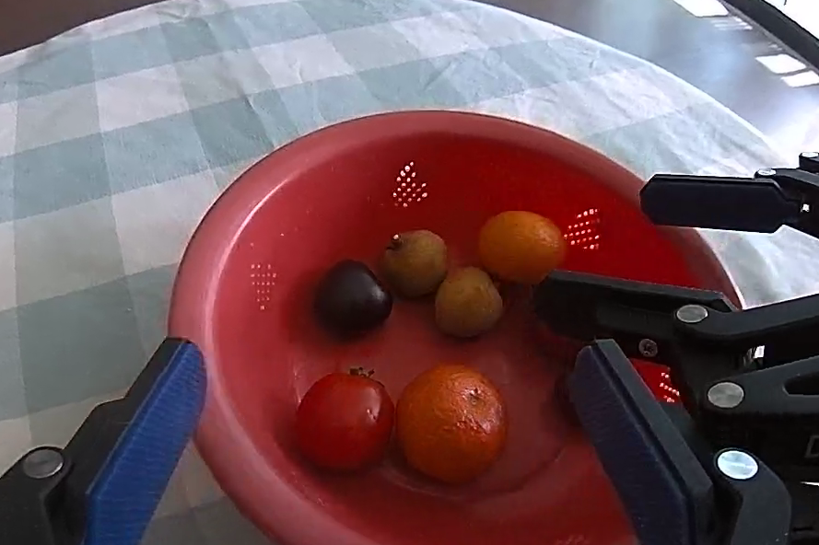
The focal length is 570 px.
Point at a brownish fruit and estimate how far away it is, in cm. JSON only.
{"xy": [469, 303], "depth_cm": 21.9}
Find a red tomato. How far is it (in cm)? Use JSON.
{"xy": [346, 414], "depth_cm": 17.4}
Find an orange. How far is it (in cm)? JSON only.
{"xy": [449, 411], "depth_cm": 17.2}
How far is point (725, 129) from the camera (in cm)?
37.3
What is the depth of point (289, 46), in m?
0.38
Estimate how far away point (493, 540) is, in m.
0.15
